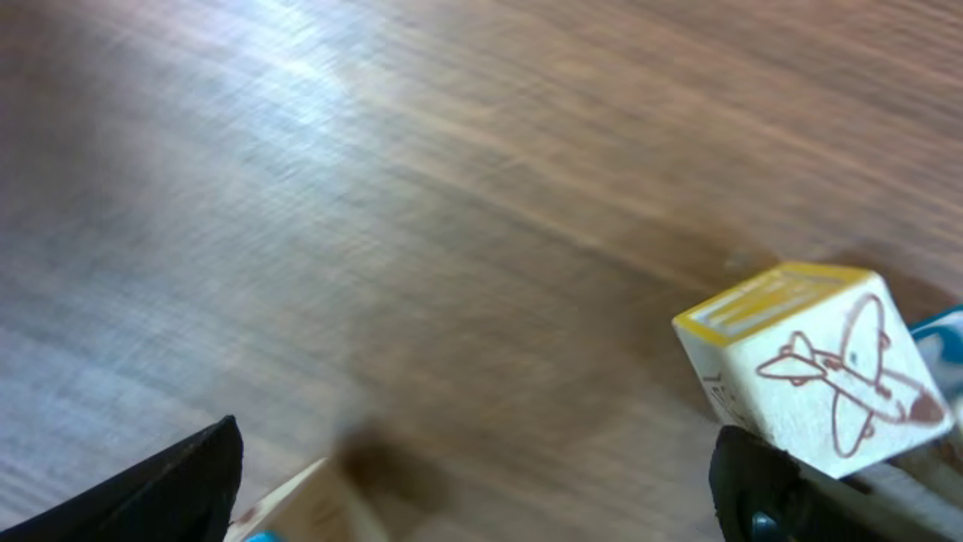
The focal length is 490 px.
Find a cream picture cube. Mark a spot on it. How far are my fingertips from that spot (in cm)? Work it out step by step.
Where the fingertips would meet: pixel (475, 449), depth ~ 9.5 cm
Cream picture cube: pixel (801, 347), depth ~ 8.3 cm
Ahead = object depth - fingertip depth = 8.3 - 9.5 = -1.2 cm
Right of the fingertips ~ 5.6 cm
Down from the fingertips ~ -2.2 cm
Distance = sqrt(ahead**2 + right**2 + down**2) = sqrt((-1.2)**2 + 5.6**2 + (-2.2)**2) = 6.1 cm
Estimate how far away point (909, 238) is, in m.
0.107
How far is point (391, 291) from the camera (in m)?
0.119
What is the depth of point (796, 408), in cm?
8.3
